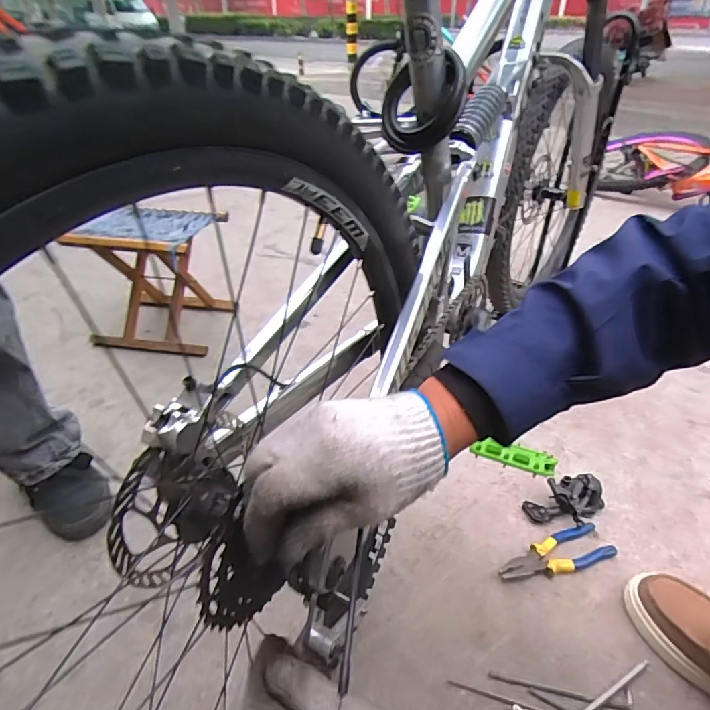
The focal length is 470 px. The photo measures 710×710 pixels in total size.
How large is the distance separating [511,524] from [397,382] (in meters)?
0.51

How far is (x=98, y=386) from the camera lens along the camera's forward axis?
3.301 feet

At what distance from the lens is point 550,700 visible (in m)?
0.57

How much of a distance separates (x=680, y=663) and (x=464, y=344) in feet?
1.92

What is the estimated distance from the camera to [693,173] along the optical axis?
1.98 meters

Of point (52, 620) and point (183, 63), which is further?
point (52, 620)

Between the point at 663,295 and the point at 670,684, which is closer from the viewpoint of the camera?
the point at 663,295

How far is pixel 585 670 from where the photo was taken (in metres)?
0.60

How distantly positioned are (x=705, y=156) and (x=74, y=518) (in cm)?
265.0

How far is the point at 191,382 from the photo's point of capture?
0.39 meters

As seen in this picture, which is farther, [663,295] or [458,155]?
[458,155]

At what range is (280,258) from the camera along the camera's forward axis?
63.05 inches

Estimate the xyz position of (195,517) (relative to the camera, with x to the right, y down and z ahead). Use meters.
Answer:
(-0.133, 0.136, 0.389)

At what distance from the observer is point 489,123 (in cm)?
62.6

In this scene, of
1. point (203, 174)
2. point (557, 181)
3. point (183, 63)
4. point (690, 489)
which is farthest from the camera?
point (557, 181)

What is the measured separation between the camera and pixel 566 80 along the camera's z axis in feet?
3.02

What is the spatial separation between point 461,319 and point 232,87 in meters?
0.45

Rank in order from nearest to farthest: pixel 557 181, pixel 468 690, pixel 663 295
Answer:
pixel 663 295 → pixel 468 690 → pixel 557 181

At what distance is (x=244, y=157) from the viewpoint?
0.28 metres

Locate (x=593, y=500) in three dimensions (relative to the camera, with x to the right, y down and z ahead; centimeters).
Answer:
(40.3, 24.6, 78.7)

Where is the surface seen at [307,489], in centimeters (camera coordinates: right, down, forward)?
(-2.8, 8.0, 27.6)

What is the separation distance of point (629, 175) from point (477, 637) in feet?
7.77

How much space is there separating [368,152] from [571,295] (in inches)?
7.68
